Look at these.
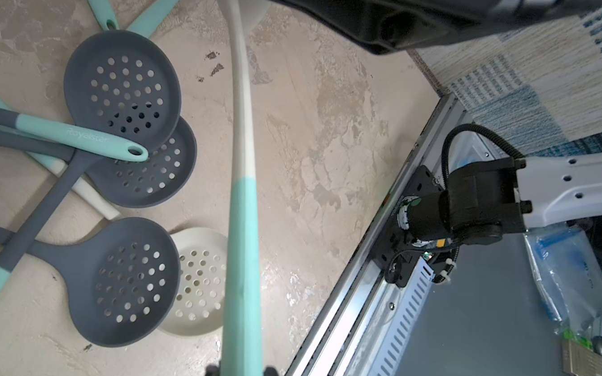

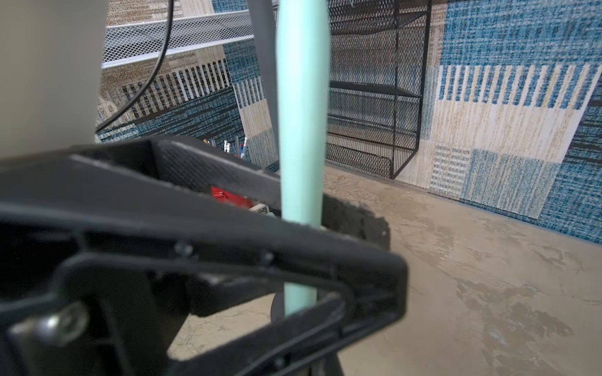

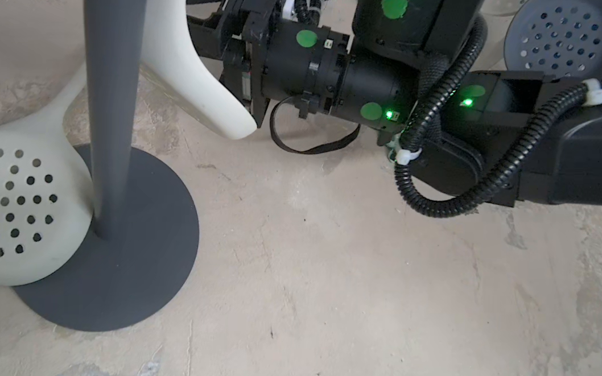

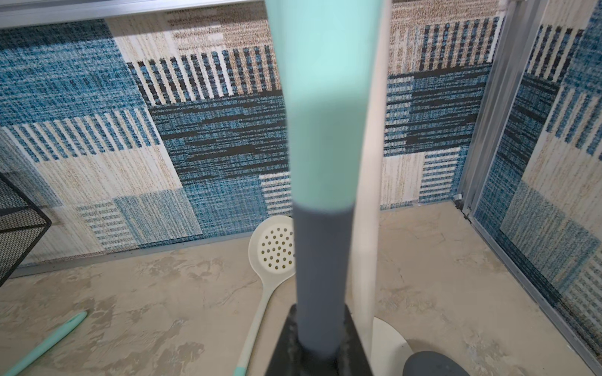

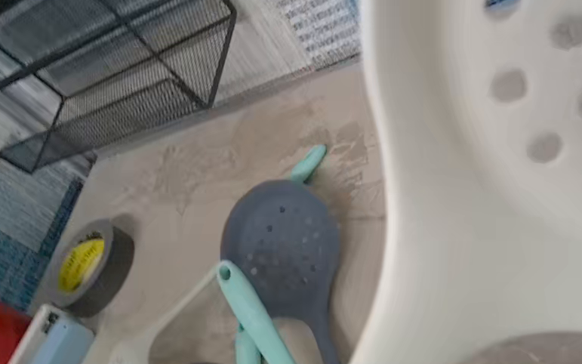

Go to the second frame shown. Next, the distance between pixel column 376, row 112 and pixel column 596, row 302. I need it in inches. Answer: 18.5
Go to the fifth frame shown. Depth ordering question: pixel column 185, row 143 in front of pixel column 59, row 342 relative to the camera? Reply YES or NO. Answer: NO
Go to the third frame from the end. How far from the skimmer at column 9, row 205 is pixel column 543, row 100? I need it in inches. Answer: 13.1
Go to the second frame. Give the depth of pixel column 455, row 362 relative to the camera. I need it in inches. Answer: 12.6
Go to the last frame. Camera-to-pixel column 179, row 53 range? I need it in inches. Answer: 24.3
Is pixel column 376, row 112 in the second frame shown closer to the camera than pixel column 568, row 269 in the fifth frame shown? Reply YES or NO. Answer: NO
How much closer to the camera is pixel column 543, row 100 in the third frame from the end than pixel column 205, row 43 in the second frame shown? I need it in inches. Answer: 11.9
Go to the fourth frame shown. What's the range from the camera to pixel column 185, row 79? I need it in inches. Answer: 15.1
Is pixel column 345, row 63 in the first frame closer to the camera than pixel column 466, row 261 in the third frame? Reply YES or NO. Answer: NO
